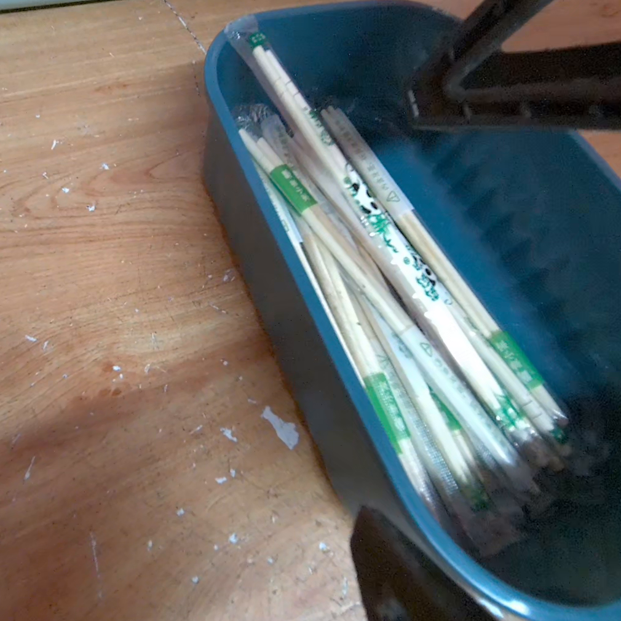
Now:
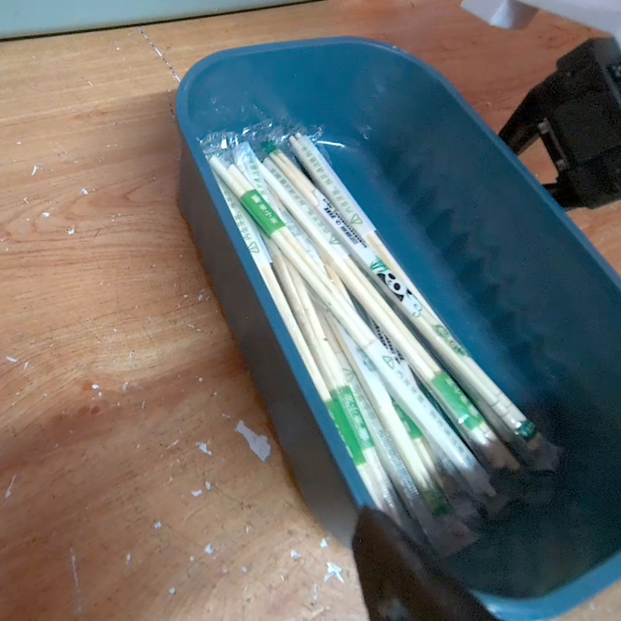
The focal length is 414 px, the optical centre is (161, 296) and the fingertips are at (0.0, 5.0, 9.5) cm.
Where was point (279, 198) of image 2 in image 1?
[309, 174]
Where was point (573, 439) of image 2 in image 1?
out of view
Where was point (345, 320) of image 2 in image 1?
[380, 303]
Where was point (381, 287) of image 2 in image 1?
[418, 269]
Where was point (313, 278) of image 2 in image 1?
[345, 259]
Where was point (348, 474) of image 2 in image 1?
[388, 463]
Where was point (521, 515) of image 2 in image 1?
[568, 516]
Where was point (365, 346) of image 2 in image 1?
[401, 331]
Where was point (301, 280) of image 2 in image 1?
[333, 261]
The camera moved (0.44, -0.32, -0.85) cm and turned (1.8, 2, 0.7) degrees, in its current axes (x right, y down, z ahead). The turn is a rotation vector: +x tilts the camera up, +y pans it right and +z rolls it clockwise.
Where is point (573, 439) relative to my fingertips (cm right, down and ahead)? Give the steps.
Same point in image 1: out of view, so can't triangulate
Depth by eye ≈ 19.9 cm
Right of the camera ≈ 19.9 cm
Down from the camera ≈ 6.5 cm
From the fingertips = (right, down, depth) - fingertips = (19.9, 6.5, 19.9) - (0.0, 5.0, 9.5) = (19.9, 1.5, 10.4) cm
If I closed now, would that point be between the fingertips? no
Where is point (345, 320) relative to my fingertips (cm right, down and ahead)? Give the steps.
Same point in image 1: (380, 303)
Lens distortion: small
Without the rotation = (380, 303) rotated by (-1.8, -2, -0.7) degrees = (362, 313)
Parallax in x = 362 - 345 = 17 px
Pixels from centre = 362 - 161 = 201 px
Depth = (focal length · move right - pixels from centre · move ahead) / parallax = (414 · 0.44 - 201 · (-0.85)) / 17 = (182.16 - (-170.85)) / 17 = 353.01 / 17 = 20.8 cm
Right of the camera = (x - centre x) · depth / focal length = (345 - 161) · 20.8 / 414 = 9.2 cm
Down from the camera = (y - centre y) · depth / focal length = (320 - 296) · 20.8 / 414 = 1.2 cm
From the fingertips = (right, down, depth) - fingertips = (9.2, 1.2, 20.8) - (0.0, 5.0, 9.5) = (9.2, -3.8, 11.3) cm
If I closed now, would that point be between the fingertips? no
